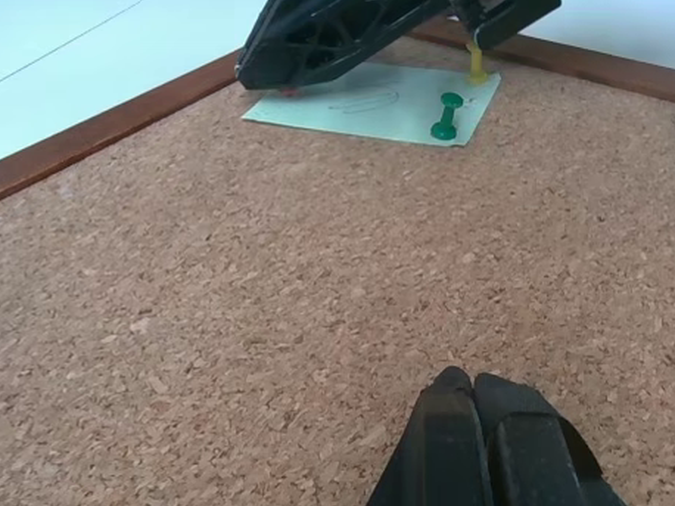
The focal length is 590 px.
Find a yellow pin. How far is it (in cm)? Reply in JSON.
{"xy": [475, 56], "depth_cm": 19.9}
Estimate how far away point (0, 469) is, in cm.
10.6
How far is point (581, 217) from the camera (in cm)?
14.7
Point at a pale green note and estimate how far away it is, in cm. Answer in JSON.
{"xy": [380, 111], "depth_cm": 18.9}
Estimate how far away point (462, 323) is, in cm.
12.4
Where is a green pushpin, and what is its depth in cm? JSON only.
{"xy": [448, 120], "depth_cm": 17.6}
